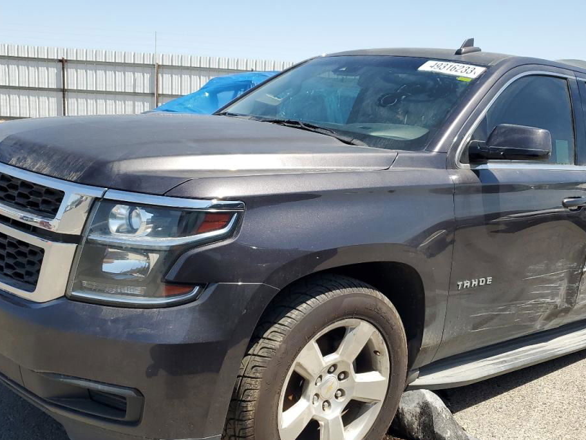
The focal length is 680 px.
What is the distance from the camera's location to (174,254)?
7.38 ft

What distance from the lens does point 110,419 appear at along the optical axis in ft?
7.55

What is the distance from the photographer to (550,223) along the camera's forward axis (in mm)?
3508

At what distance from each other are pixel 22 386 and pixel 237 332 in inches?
33.3

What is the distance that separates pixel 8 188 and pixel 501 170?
2213 millimetres

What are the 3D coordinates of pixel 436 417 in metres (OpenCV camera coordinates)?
(0.68, 0.93, 3.13)

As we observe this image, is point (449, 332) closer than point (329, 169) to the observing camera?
No

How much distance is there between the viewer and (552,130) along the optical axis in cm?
375

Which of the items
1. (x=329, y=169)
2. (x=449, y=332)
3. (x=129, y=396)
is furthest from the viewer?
(x=449, y=332)

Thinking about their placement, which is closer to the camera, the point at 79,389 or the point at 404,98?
the point at 79,389

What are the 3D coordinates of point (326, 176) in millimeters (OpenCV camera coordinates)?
(130, -170, 2635)

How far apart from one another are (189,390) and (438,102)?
74.9 inches

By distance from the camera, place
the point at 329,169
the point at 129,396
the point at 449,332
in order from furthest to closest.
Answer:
the point at 449,332 → the point at 329,169 → the point at 129,396

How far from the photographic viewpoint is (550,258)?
3.57 meters

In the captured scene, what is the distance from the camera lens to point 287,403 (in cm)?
271

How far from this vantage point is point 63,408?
236 centimetres

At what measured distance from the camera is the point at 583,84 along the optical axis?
404cm

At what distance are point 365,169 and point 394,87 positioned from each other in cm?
96

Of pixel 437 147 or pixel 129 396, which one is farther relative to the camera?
pixel 437 147

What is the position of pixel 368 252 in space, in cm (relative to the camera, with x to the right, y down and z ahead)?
(30, 13, 268)

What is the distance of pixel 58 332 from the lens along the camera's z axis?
2276 millimetres

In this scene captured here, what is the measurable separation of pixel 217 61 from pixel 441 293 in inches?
909

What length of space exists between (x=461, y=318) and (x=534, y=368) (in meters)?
1.54
